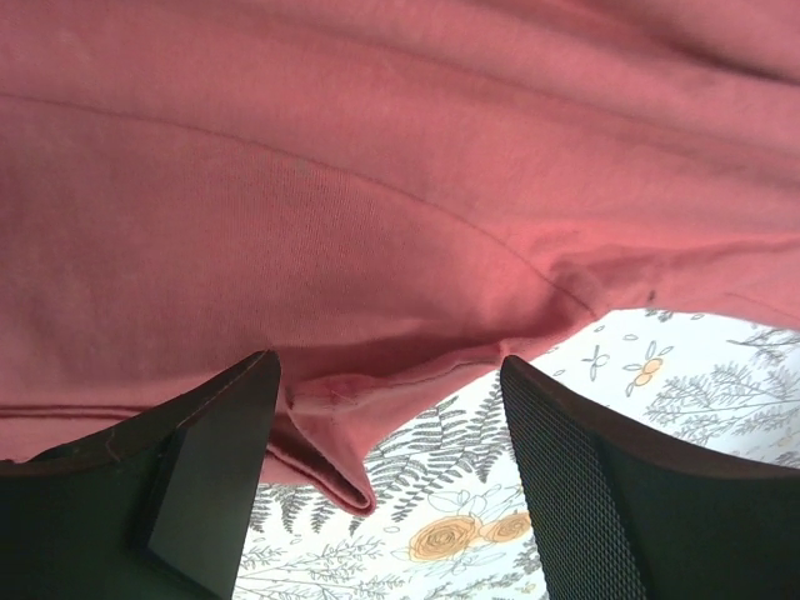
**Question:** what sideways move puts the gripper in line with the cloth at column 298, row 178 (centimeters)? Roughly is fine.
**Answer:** Laterally, the cloth at column 298, row 178 lies away from the gripper tips by 2 cm to the left.

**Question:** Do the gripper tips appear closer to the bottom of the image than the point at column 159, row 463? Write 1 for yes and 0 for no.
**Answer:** 0.

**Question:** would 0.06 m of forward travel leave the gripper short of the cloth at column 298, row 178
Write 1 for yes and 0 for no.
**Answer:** 0

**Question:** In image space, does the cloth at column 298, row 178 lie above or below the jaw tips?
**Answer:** The cloth at column 298, row 178 appears above the jaw tips in the picture.

